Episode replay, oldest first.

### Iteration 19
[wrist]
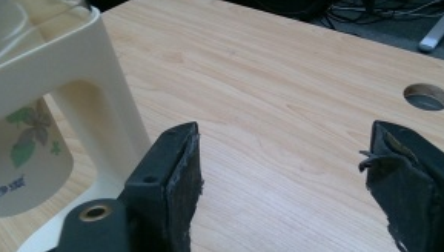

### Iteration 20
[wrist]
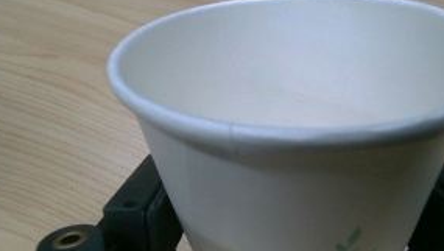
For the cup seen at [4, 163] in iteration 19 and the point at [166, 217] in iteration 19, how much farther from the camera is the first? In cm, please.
By about 9.4 centimetres.

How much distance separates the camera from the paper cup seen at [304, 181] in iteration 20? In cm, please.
Around 4.4 centimetres.

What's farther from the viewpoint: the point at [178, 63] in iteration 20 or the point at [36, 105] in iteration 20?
Farther: the point at [36, 105] in iteration 20

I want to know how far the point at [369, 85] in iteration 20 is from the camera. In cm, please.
The depth is 8.2 centimetres.

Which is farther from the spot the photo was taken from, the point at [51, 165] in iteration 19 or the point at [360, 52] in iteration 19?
It's the point at [360, 52] in iteration 19.

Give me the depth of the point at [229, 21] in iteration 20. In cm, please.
8.7 centimetres from the camera.

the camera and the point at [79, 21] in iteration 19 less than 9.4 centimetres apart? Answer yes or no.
no

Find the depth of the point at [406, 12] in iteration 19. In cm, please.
176.2 centimetres.

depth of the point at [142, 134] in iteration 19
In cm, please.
That's 19.9 centimetres.

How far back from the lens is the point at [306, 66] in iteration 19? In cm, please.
Looks like 42.7 centimetres.

